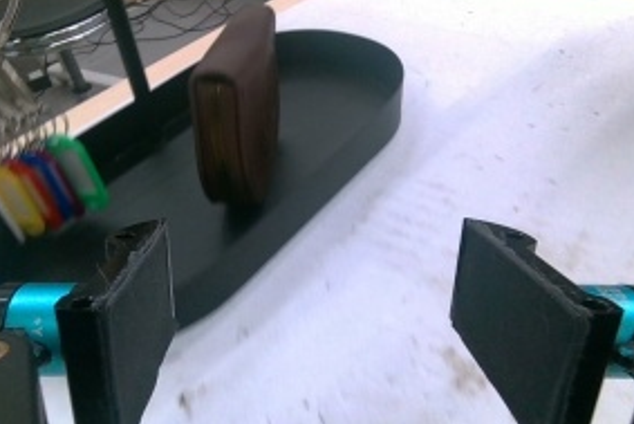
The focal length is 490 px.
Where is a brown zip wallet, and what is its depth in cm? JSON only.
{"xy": [234, 81], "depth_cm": 21.4}
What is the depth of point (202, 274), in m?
0.217
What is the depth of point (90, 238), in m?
0.281
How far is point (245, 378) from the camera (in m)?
0.206
